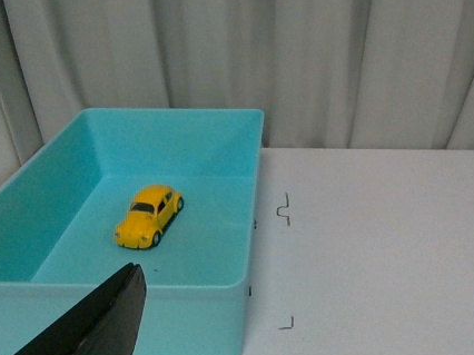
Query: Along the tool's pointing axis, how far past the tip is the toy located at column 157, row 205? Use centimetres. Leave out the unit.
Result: 32.7
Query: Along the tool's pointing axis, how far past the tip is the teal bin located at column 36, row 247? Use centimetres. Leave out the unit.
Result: 27.7
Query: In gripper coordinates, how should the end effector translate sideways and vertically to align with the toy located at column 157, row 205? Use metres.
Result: left: 0.139, down: 0.204
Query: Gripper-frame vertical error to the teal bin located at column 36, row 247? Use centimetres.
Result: down: 22.3
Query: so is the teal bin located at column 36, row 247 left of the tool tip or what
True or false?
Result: True
